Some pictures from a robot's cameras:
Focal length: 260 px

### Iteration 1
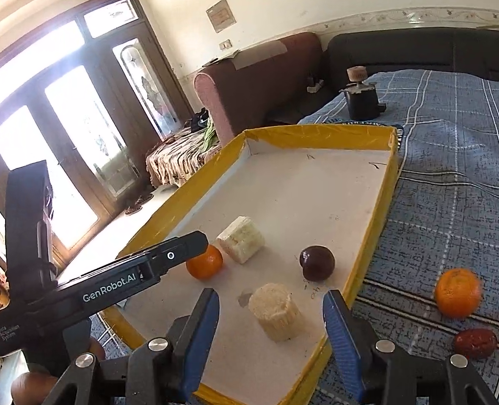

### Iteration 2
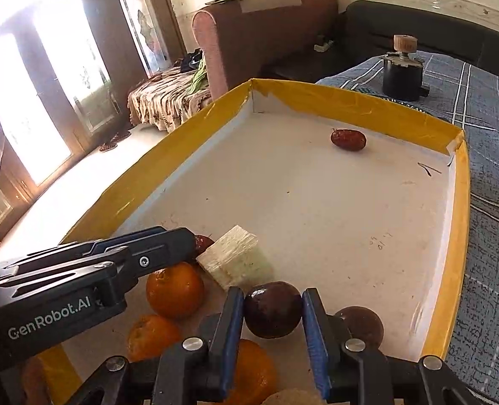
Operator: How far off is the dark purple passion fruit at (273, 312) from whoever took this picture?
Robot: 10.5 cm
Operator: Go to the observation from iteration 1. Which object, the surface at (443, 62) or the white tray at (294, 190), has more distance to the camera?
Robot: the surface at (443, 62)
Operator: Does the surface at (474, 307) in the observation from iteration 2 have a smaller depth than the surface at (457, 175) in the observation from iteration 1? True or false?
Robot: true
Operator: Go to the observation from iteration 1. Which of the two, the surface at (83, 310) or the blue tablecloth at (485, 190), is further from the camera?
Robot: the blue tablecloth at (485, 190)
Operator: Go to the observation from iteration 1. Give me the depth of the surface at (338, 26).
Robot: 144.1 cm
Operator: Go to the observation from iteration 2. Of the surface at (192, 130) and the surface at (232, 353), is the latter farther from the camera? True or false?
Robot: false
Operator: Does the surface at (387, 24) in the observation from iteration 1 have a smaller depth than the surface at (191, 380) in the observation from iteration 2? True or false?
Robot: false
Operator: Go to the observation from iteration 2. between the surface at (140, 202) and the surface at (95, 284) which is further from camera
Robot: the surface at (140, 202)
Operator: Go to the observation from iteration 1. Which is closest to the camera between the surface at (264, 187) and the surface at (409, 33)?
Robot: the surface at (264, 187)
